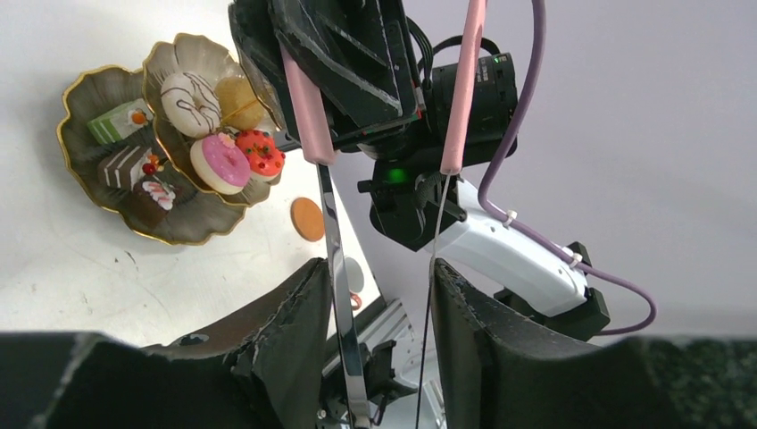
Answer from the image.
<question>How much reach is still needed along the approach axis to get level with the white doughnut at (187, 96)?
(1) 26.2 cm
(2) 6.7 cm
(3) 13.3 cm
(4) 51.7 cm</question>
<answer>(1) 26.2 cm</answer>
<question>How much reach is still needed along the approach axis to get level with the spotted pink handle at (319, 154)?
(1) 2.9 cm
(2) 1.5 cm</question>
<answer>(2) 1.5 cm</answer>
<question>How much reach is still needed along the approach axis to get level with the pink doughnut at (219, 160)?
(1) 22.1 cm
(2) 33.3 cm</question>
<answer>(1) 22.1 cm</answer>
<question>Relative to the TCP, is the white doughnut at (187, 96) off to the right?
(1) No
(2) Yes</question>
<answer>(1) No</answer>
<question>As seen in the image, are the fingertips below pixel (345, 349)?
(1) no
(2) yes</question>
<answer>(1) no</answer>
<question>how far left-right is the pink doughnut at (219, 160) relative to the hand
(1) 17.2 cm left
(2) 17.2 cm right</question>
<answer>(1) 17.2 cm left</answer>
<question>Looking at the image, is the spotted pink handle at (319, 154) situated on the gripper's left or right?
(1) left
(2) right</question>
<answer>(1) left</answer>
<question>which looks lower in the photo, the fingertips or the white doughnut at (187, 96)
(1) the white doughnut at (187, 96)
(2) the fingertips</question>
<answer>(2) the fingertips</answer>
